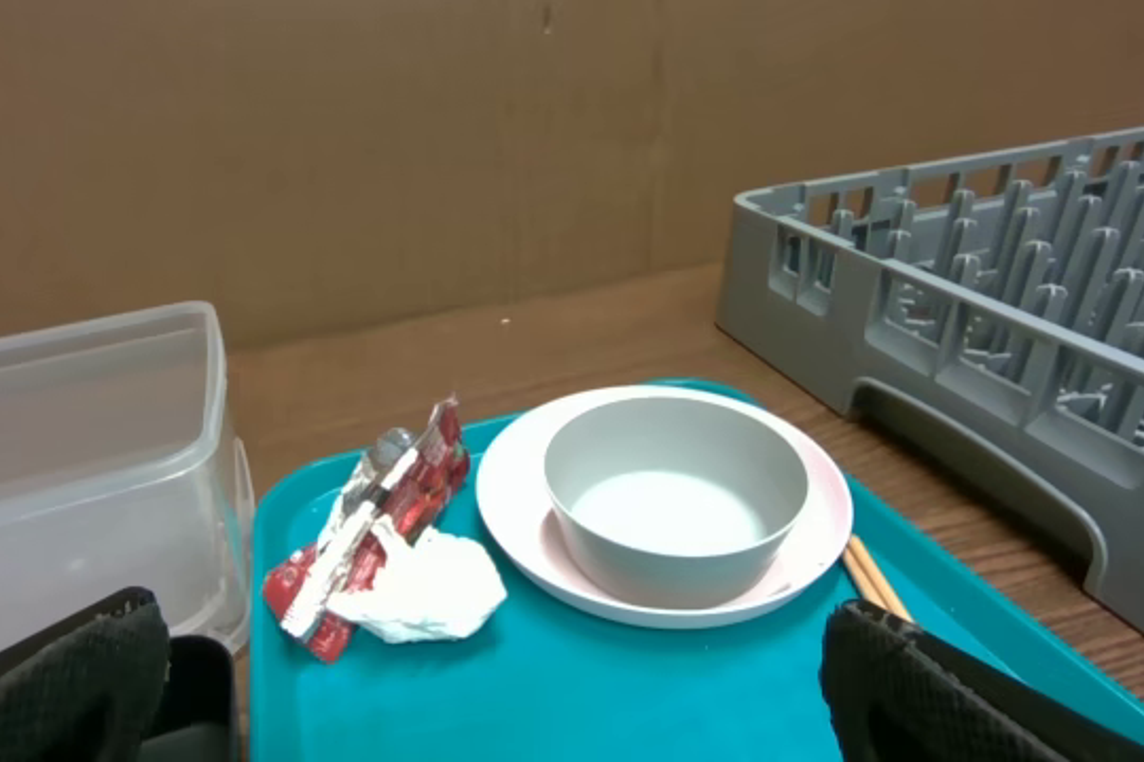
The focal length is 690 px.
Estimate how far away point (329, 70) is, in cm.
52.2
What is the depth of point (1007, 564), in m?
0.32
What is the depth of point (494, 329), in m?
0.59
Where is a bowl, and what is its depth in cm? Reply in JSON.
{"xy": [676, 475], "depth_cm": 37.6}
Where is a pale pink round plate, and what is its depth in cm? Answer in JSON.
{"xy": [511, 490], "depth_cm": 36.7}
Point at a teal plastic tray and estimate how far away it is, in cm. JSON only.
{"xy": [564, 686], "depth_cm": 27.9}
